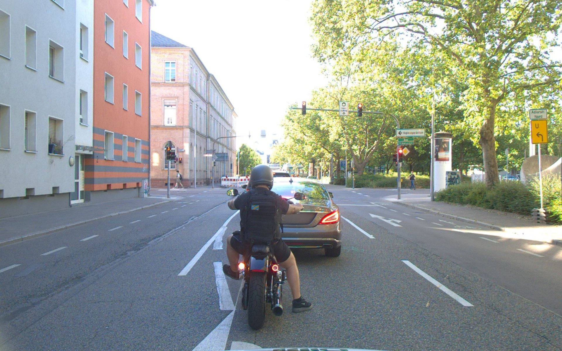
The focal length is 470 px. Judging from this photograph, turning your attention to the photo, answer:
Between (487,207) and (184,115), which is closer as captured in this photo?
(487,207)

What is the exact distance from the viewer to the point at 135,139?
28321 millimetres

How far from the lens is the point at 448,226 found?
48.0ft

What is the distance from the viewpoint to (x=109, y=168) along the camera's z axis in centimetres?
2377

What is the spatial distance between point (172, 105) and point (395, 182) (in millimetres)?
25352

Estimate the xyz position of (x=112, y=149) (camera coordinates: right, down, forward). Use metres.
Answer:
(-8.95, -1.13, 24.48)

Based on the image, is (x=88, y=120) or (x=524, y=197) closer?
(x=524, y=197)

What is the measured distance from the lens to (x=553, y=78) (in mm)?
22674

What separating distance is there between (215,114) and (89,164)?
151ft

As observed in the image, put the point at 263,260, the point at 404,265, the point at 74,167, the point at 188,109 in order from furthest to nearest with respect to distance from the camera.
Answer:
the point at 188,109, the point at 74,167, the point at 404,265, the point at 263,260

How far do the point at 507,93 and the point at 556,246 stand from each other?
39.9ft

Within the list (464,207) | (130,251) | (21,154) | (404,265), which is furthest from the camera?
(464,207)

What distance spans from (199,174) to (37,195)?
3810 centimetres

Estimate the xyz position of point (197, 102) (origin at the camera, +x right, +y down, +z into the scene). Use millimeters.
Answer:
(-9983, -7570, 53491)

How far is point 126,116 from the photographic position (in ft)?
86.9

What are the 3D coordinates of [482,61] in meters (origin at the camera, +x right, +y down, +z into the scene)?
(7.71, -4.16, 18.50)

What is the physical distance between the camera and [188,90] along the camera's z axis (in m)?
48.1

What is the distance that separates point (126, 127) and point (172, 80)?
106 ft

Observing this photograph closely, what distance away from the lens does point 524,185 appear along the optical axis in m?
17.0

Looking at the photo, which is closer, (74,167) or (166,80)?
(74,167)

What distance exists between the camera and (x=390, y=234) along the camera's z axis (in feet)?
40.4

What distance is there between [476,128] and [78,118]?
57.2 ft

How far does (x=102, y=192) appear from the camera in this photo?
918 inches
